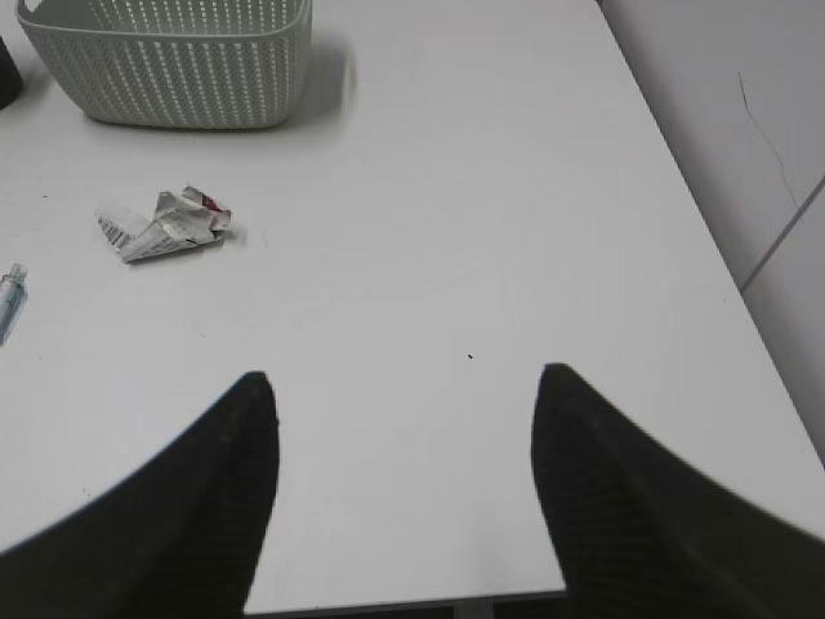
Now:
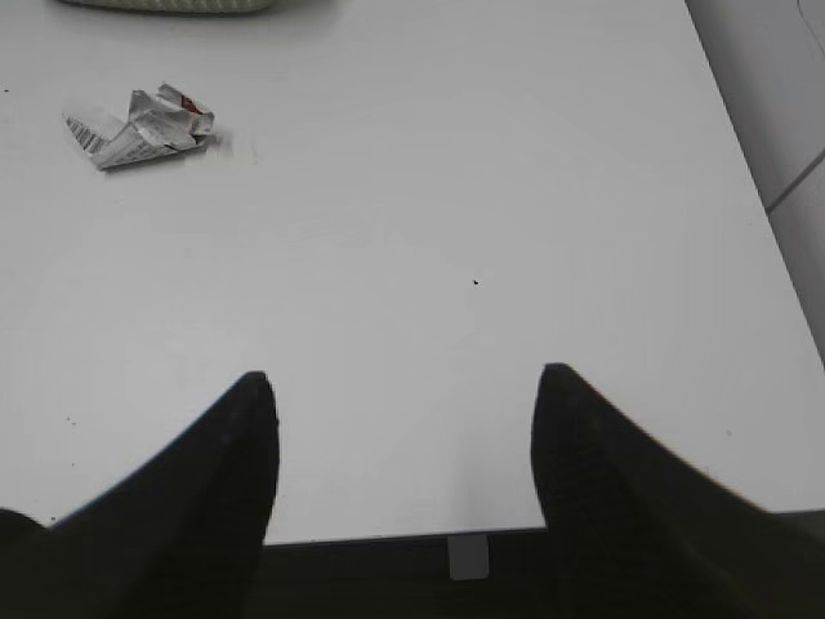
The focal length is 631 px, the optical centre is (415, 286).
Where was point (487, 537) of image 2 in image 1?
[493, 605]
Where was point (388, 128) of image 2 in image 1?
[389, 222]
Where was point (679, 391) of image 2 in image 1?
hidden
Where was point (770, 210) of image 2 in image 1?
[743, 291]
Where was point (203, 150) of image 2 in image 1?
[220, 243]
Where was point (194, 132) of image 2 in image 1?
[212, 227]
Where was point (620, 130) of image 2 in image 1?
[599, 223]
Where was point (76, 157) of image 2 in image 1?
[105, 252]
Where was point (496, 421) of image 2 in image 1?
[497, 487]
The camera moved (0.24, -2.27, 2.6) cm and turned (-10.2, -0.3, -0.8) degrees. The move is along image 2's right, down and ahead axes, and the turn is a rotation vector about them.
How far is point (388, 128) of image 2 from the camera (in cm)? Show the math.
In image 1: (389, 222)
Lens distortion: small
With the camera's turn undone = (389, 222) rotated by (10.2, 0.3, 0.8) degrees = (393, 105)
Parallax in y = 105 - 128 = -23 px
Pixels from centre = 105 - 286 = -181 px
Depth = (focal length * move down - pixels from centre * move ahead) / parallax = (631 * (-2.27) - (-181) * 2.6) / (-23) = (-1432.37 - (-470.6)) / (-23) = -961.77 / (-23) = 41.8 cm
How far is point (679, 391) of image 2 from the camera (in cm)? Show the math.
In image 1: hidden, so can't triangulate
Estimated depth ≈ 33.3 cm
